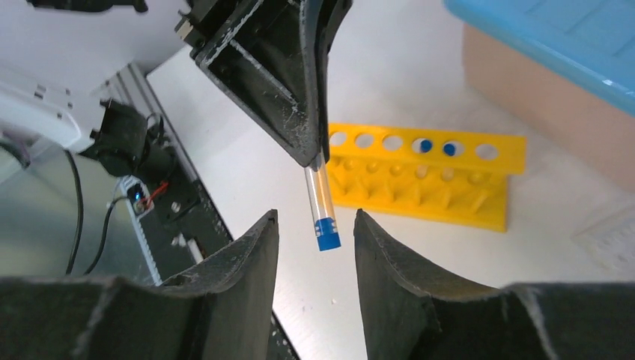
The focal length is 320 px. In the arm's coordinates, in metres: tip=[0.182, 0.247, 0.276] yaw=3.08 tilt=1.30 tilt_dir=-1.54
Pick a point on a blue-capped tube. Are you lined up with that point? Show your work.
Blue-capped tube: at (325, 224)
Going straight down, the gripper lands at: (332, 230)
Error right in the picture ≈ -0.003 m
Error up in the picture ≈ 0.003 m
Picture right, in the arm's axes = (cos(yaw), sin(yaw)) = (cos(3.08), sin(3.08)) = (-0.998, 0.062)
Picture up, in the arm's axes = (-sin(yaw), cos(yaw)) = (-0.062, -0.998)
Move = error right · picture right + error up · picture up = -0.003 · (-0.998, 0.062) + 0.003 · (-0.062, -0.998) = (0.003, -0.003) m
New position = tip + move = (0.182, 0.247) + (0.003, -0.003) = (0.185, 0.244) m
Distance to move = √(0.003² + (-0.003)²) = 0.004 m
Lined up (within 0.02 m)? 0.004 < 0.02, so yes
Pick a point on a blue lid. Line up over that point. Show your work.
Blue lid: at (574, 34)
Going straight down, the gripper lands at: (332, 230)
Error right in the picture ≈ 0.197 m
Error up in the picture ≈ 0.183 m
Picture right, in the arm's axes = (cos(yaw), sin(yaw)) = (cos(3.08), sin(3.08)) = (-0.998, 0.062)
Picture up, in the arm's axes = (-sin(yaw), cos(yaw)) = (-0.062, -0.998)
Move = error right · picture right + error up · picture up = 0.197 · (-0.998, 0.062) + 0.183 · (-0.062, -0.998) = (-0.208, -0.170) m
New position = tip + move = (0.182, 0.247) + (-0.208, -0.170) = (-0.026, 0.077) m
Distance to move = √((-0.208)² + (-0.170)²) = 0.269 m
Lined up before moving (within 0.02 m)? 0.269 ≥ 0.02, so no
